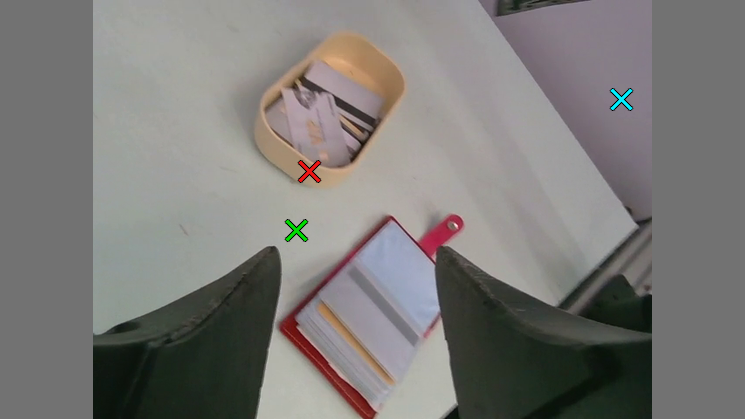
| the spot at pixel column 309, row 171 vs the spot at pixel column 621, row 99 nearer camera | The spot at pixel column 309, row 171. |
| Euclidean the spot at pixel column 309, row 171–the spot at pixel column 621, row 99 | 58.9 cm. |
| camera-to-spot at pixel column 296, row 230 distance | 33.2 cm. |
